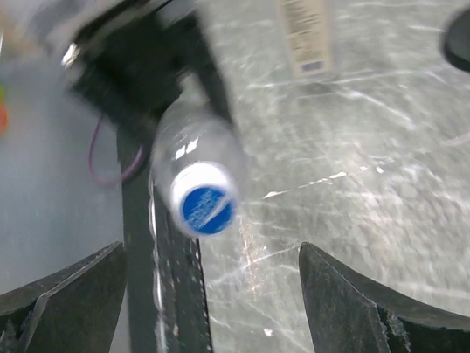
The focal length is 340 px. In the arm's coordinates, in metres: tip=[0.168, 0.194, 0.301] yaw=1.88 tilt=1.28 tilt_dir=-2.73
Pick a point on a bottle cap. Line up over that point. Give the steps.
Bottle cap: pixel (203, 196)
Going straight down, the gripper lands at: (309, 312)
Offset right in the image ≈ -0.002 m
Offset up in the image ≈ 0.024 m
Image right, in the arm's axes = (cos(yaw), sin(yaw)) = (cos(1.88), sin(1.88)) = (-0.304, 0.953)
Image up, in the arm's axes = (-sin(yaw), cos(yaw)) = (-0.953, -0.304)
Move = offset right × image right + offset up × image up = -0.002 × (-0.304, 0.953) + 0.024 × (-0.953, -0.304) = (-0.022, -0.009) m
Target = tip + move = (0.168, 0.194) + (-0.022, -0.009) = (0.146, 0.185) m
Distance to move = √((-0.022)² + (-0.009)²) = 0.024 m
Lined up already (within 0.02 m)? 0.024 ≥ 0.02, so no
